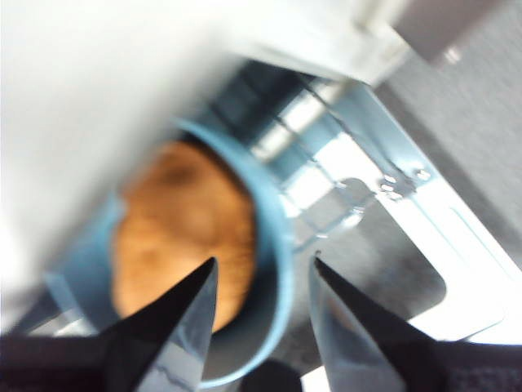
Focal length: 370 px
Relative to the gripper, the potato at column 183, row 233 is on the left.
